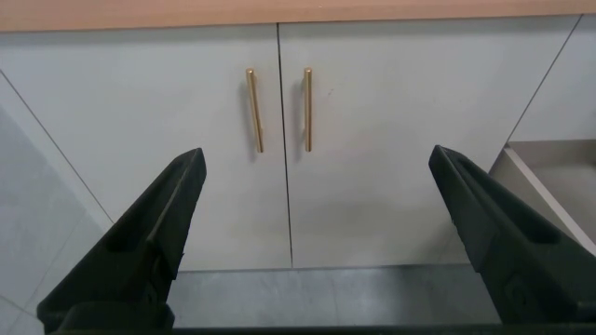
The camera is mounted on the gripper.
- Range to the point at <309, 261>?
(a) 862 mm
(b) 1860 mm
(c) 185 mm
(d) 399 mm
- a
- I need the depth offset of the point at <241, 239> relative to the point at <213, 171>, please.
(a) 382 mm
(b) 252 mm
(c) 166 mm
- c
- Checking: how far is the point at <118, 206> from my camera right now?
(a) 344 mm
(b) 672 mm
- b
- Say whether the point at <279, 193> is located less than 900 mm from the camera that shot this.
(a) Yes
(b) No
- a
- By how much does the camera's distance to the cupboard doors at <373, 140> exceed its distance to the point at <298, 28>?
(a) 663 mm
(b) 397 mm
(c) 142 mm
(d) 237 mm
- c
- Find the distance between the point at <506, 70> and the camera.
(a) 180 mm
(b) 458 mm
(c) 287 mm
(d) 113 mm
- b
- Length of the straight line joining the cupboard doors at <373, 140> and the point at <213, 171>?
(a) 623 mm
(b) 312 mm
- b
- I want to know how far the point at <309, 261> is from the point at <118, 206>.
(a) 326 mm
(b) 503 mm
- b
